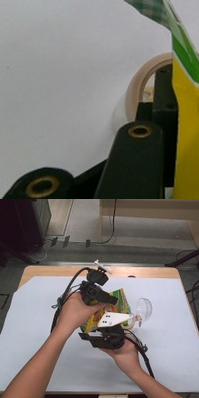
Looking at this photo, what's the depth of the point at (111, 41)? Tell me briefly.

About 30.7 centimetres.

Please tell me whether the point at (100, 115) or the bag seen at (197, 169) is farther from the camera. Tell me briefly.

My answer is the point at (100, 115).

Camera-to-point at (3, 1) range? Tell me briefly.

About 30.7 centimetres.

